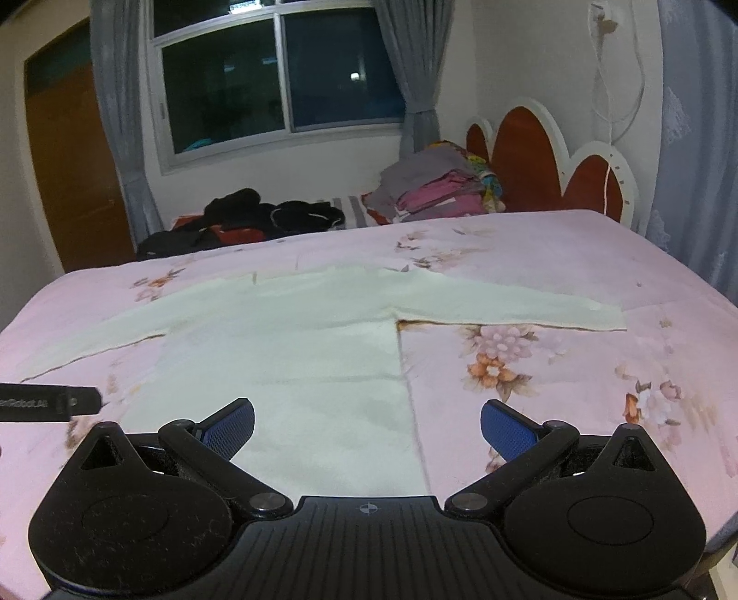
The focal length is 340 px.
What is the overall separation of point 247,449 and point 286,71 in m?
2.21

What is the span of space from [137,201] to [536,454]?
2.44m

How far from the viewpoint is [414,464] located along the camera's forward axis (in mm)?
309

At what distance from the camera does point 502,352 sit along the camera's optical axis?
0.43 meters

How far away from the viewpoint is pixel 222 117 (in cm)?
181.7

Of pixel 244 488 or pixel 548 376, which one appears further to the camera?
pixel 548 376

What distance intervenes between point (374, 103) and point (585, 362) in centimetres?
209.4

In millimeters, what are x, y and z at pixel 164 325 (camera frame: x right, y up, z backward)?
(-358, -13, -539)

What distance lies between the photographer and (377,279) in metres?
0.61

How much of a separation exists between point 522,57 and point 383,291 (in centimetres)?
160.2

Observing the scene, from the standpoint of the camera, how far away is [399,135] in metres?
1.99

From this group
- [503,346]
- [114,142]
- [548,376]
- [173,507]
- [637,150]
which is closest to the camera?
[173,507]

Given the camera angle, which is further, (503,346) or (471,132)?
(471,132)

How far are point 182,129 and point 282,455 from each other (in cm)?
232.1

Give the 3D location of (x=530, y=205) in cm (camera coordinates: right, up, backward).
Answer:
(77.2, 52.5, -142.0)

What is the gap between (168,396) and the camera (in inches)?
15.57

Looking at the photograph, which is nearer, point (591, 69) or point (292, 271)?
point (292, 271)

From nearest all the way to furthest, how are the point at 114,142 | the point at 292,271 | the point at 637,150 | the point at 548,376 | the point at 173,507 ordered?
the point at 173,507
the point at 548,376
the point at 292,271
the point at 637,150
the point at 114,142

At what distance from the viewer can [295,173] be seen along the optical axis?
2.04m

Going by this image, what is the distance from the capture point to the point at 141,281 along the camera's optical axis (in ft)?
2.26

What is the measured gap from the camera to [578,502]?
49mm

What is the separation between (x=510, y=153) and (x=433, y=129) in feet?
2.14

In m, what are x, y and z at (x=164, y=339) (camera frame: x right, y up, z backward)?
(-0.337, -0.035, -0.505)
